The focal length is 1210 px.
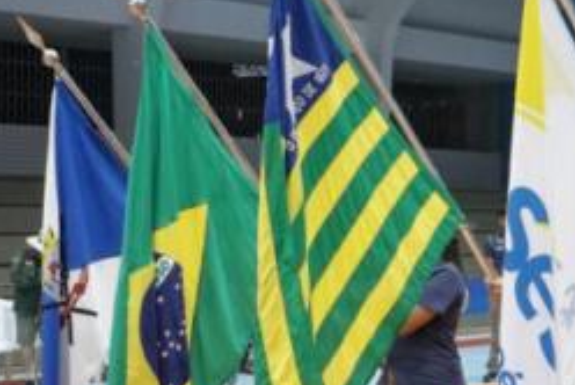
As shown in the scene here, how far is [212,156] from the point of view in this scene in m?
6.15

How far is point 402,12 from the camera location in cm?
2331

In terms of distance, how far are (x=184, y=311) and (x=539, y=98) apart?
2090 millimetres

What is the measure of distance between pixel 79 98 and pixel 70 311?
3.84ft

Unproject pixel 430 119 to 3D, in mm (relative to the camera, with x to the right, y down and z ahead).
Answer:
(3348, -1717, 28479)

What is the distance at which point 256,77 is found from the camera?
24552mm

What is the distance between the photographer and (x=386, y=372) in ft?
18.9

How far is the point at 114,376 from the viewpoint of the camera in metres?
5.66

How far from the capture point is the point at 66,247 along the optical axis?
6867mm

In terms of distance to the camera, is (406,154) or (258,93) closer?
(406,154)

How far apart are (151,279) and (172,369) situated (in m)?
0.44

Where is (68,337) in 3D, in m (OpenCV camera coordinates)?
(-1.21, 0.81, 6.85)

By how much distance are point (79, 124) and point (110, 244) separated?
2.28 feet

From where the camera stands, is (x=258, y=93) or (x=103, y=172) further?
(x=258, y=93)

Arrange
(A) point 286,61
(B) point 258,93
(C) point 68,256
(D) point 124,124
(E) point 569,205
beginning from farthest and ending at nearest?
(B) point 258,93, (D) point 124,124, (C) point 68,256, (A) point 286,61, (E) point 569,205

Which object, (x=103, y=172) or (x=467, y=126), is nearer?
(x=103, y=172)

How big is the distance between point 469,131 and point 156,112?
77.1 ft

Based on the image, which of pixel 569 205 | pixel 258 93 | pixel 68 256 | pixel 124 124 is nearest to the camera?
pixel 569 205

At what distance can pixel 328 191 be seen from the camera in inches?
212

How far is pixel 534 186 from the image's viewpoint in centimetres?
468

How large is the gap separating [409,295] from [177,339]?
4.20 ft

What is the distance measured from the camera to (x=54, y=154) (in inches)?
275

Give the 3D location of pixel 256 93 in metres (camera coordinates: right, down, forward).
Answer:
(-0.60, -1.96, 24.70)
